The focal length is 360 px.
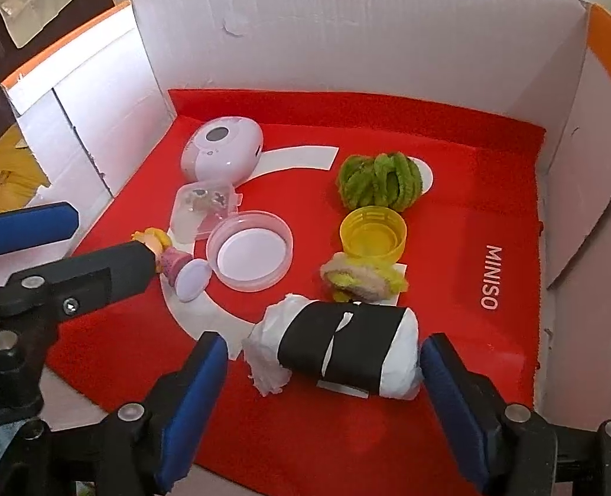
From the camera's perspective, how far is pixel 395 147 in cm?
20.4

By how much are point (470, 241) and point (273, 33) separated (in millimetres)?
159

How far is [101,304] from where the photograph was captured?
97 mm

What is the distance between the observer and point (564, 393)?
0.100m

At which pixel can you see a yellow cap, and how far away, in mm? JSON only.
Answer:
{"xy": [374, 232], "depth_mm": 164}

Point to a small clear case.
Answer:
(202, 205)

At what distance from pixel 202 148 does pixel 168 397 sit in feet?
0.493

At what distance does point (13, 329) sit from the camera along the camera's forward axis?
63 mm

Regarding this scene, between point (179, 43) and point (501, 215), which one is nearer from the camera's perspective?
point (501, 215)

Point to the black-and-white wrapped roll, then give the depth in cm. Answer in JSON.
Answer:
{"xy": [340, 349], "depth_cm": 11.9}

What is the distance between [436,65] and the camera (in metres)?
0.167

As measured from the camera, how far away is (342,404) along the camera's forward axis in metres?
0.126

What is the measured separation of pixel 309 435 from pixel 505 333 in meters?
0.088

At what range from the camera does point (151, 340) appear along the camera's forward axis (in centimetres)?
15.4

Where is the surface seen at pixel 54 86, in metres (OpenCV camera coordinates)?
(-0.146, -0.092, 0.158)

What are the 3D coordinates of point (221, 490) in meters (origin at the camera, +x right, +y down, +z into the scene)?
(-0.031, 0.086, 0.107)

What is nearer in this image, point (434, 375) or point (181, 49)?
point (434, 375)

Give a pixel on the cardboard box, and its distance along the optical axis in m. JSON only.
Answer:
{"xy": [359, 46], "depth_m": 0.177}

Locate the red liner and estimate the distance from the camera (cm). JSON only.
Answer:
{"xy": [325, 459], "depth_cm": 11.3}

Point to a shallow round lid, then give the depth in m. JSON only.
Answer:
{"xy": [251, 258], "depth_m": 0.173}

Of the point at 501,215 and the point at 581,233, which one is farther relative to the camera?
the point at 501,215

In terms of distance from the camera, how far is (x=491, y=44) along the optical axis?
14.4cm

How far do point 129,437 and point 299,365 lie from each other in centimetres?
6.8
